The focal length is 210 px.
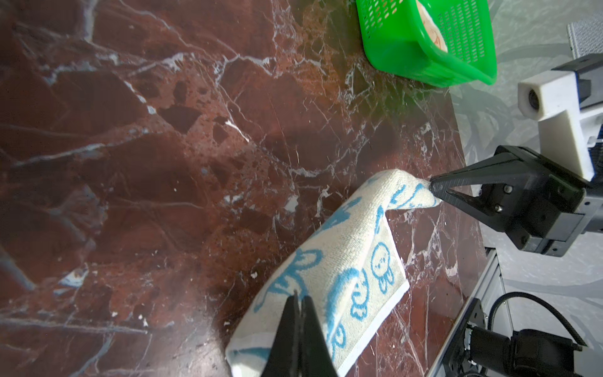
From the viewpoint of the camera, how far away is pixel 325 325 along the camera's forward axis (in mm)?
104

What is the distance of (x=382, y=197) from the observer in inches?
6.87

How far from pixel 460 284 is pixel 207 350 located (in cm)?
52.2

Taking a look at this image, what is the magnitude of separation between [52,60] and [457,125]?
716 mm

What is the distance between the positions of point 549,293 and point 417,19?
0.76 metres

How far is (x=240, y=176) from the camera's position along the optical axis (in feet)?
0.68

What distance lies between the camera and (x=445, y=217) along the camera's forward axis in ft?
1.50

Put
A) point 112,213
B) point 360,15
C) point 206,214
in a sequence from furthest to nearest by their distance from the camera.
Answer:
point 360,15 → point 206,214 → point 112,213

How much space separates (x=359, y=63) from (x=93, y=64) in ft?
1.05

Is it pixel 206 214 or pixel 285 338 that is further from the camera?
pixel 206 214

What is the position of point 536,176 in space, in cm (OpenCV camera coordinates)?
(21.1, -0.9, 18.9)

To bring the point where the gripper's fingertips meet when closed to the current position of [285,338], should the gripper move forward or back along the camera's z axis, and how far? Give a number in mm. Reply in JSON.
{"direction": "back", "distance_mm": 25}

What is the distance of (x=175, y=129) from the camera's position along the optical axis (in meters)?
0.18

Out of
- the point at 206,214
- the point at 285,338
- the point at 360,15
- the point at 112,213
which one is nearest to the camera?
the point at 285,338

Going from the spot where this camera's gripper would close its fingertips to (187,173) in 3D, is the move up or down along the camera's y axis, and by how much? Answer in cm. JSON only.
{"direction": "up", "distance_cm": 6.2}

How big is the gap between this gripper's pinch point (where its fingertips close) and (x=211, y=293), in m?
0.12

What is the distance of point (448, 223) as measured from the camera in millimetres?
461

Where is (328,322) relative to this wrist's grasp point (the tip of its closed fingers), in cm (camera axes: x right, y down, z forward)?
(1.5, 1.2, 1.2)

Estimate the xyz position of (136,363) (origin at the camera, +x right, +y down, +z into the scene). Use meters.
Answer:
(-0.116, 0.116, 0.149)

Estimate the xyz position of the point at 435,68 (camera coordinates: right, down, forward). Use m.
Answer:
(0.222, -0.182, 0.348)

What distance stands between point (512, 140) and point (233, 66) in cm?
69.4

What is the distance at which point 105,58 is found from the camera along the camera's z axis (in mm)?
157

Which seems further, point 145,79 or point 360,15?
point 360,15

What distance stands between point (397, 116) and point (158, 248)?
400 millimetres

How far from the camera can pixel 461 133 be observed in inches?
24.08

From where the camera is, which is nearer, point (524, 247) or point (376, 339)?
point (524, 247)

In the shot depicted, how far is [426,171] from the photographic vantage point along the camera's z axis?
0.43 meters
